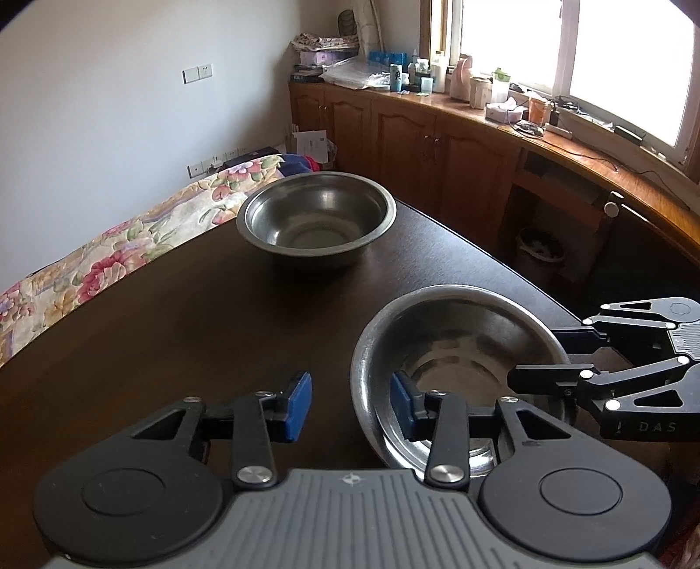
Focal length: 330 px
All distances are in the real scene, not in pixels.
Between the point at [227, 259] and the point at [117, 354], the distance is 123 millimetres.
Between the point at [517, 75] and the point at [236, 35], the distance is 1504 millimetres.
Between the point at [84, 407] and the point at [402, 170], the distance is 1479 millimetres.
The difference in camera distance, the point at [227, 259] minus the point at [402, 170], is -1142 millimetres.
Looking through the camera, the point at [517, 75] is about 1125 millimetres away.
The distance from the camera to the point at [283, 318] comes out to 221 millimetres.
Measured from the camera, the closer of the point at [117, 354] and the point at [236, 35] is the point at [117, 354].
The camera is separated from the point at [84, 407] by 162 millimetres.
